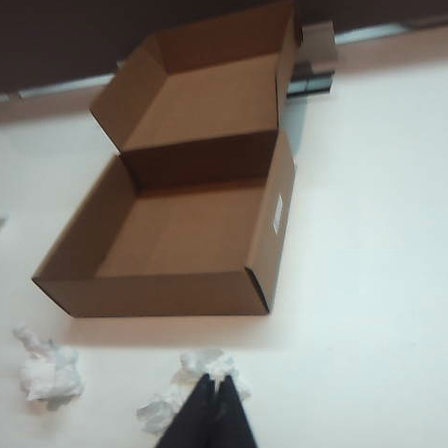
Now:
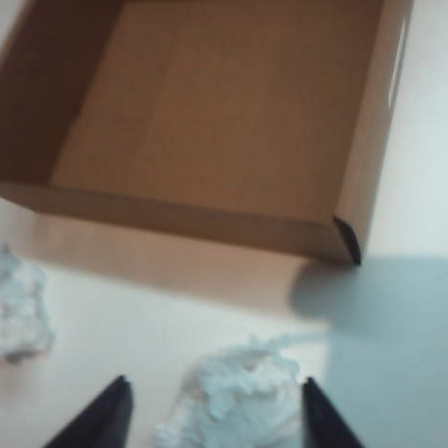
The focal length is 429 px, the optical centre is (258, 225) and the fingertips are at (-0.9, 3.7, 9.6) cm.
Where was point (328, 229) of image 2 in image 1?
[242, 275]
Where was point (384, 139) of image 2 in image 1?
[279, 251]
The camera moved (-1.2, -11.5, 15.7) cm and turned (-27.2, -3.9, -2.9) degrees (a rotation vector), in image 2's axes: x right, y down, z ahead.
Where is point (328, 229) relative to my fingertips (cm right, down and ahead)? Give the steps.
Same point in image 1: (242, 275)
Lens distortion: small
Corrected for the turn = (242, 275) rotated by (27.2, 3.9, 2.9) degrees = (274, 64)
Disparity in y = 64 - 229 = -165 px
Pixels from centre = 64 - 225 = -161 px
Depth = (focal length × move down - pixels from centre × move ahead) / disparity = (429 × (-11.5) - (-161) × 15.7) / (-165) = (-4933.5 - (-2527.7)) / (-165) = -2405.8 / (-165) = 14.6 cm
Right of the camera = (x - centre x) × depth / focal length = (328 - 258) × 14.6 / 429 = 2.4 cm
Down from the camera = (y - centre y) × depth / focal length = (229 - 225) × 14.6 / 429 = 0.1 cm
Offset = (right, down, depth) - fingertips = (2.4, 0.1, 14.6) - (-0.9, 3.7, 9.6) = (3.3, -3.6, 5.0) cm
Between the fingers? no
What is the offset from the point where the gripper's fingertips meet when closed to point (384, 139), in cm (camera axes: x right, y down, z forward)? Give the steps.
Same point in image 1: (279, 251)
Lens distortion: small
Corrected for the turn = (279, 251) rotated by (27.2, 3.9, 2.9) degrees = (316, 38)
Disparity in y = 38 - 139 = -101 px
Pixels from centre = 38 - 225 = -187 px
Depth = (focal length × move down - pixels from centre × move ahead) / disparity = (429 × (-11.5) - (-187) × 15.7) / (-101) = (-4933.5 - (-2935.9)) / (-101) = -1997.6 / (-101) = 19.8 cm
Right of the camera = (x - centre x) × depth / focal length = (384 - 258) × 19.8 / 429 = 5.8 cm
Down from the camera = (y - centre y) × depth / focal length = (139 - 225) × 19.8 / 429 = -4.0 cm
Offset = (right, down, depth) - fingertips = (5.8, -4.0, 19.8) - (-0.9, 3.7, 9.6) = (6.7, -7.7, 10.2) cm
Between the fingers? no
